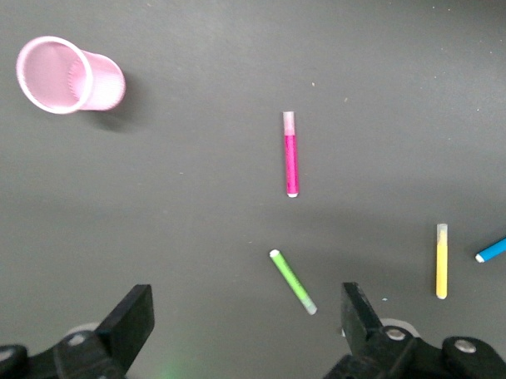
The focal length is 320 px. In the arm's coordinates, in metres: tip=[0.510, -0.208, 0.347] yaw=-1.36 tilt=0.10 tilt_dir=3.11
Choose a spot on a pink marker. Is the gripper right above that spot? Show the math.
Pink marker: at (290, 154)
Spot straight below the gripper: (267, 181)
Gap right in the image ~ 0.035 m
Gap up in the image ~ 0.045 m
Image right, in the arm's axes = (cos(yaw), sin(yaw)) = (cos(-1.36), sin(-1.36)) = (0.209, -0.978)
Image up, in the arm's axes = (-sin(yaw), cos(yaw)) = (0.978, 0.209)
Move = gap right * image right + gap up * image up = 0.035 * (0.209, -0.978) + 0.045 * (0.978, 0.209) = (0.051, -0.025) m
Goal = tip + move = (0.510, -0.208) + (0.051, -0.025) = (0.561, -0.233) m
Length of the move = sqrt(0.051**2 + (-0.025)**2) = 0.057 m
Lined up (within 0.02 m)? 0.057 >= 0.02, so no
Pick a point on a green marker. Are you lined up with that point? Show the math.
Green marker: at (292, 281)
Spot straight below the gripper: (267, 181)
Gap right in the image ~ 0.039 m
Gap up in the image ~ -0.168 m
Image right, in the arm's axes = (cos(yaw), sin(yaw)) = (cos(-1.36), sin(-1.36)) = (0.209, -0.978)
Image up, in the arm's axes = (-sin(yaw), cos(yaw)) = (0.978, 0.209)
Move = gap right * image right + gap up * image up = 0.039 * (0.209, -0.978) + (-0.168) * (0.978, 0.209) = (-0.156, -0.073) m
Goal = tip + move = (0.510, -0.208) + (-0.156, -0.073) = (0.354, -0.281) m
Length of the move = sqrt((-0.156)**2 + (-0.073)**2) = 0.172 m
Lined up (within 0.02 m)? 0.172 >= 0.02, so no
